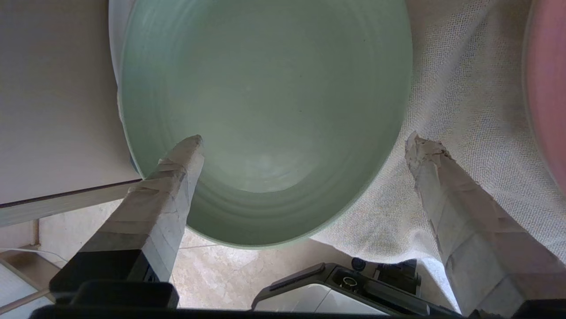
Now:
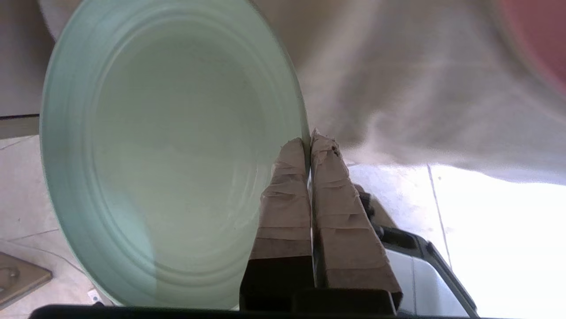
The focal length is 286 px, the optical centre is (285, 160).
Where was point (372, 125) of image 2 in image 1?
[412, 237]
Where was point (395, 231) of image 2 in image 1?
[444, 310]
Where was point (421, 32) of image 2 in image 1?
[465, 159]
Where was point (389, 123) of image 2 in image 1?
[431, 238]
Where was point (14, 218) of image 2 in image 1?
[77, 241]
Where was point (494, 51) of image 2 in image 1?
[550, 192]
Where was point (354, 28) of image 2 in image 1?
[394, 147]
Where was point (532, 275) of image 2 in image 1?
out of view
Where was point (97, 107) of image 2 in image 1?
hidden
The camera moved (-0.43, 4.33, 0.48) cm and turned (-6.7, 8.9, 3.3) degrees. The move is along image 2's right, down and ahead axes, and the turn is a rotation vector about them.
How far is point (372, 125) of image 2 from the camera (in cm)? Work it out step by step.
Same point in image 1: (412, 237)
Lens distortion: small
Without the rotation = (412, 237) rotated by (6.7, -8.9, -3.3) degrees = (363, 193)
Shift in y = 193 - 125 = 68 px
Pixels from centre = 193 - 160 = 33 px
Depth = (focal length * move down - pixels from centre * move ahead) / shift = (286 * 4.33 - 33 * 0.48) / 68 = (1238.38 - 15.84) / 68 = 1222.54 / 68 = 18.0 cm
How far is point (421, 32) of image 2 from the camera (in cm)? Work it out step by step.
Same point in image 1: (465, 159)
Lens distortion: small
Without the rotation = (465, 159) rotated by (6.7, -8.9, -3.3) degrees = (408, 118)
Shift in y = 118 - 32 = 86 px
Pixels from centre = 118 - 160 = -42 px
Depth = (focal length * move down - pixels from centre * move ahead) / shift = (286 * 4.33 - (-42) * 0.48) / 86 = (1238.38 - (-20.16)) / 86 = 1258.54 / 86 = 14.6 cm
